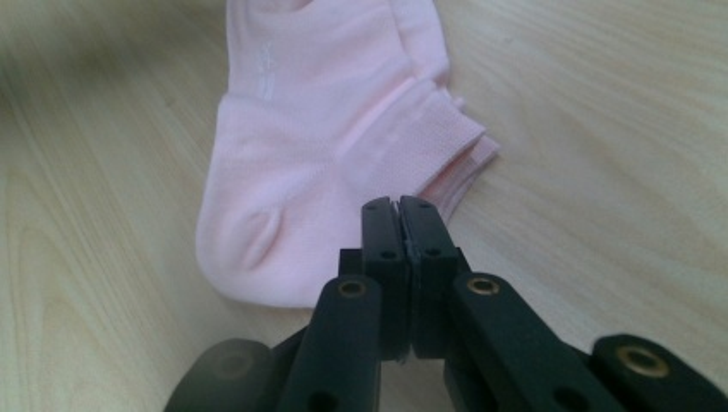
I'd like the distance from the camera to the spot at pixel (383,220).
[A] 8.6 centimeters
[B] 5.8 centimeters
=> A
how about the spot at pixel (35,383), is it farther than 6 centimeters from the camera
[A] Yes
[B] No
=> A
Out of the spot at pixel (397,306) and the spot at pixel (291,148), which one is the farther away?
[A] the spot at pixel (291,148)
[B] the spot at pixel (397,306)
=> A
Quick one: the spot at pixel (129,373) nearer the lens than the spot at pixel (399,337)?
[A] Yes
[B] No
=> B
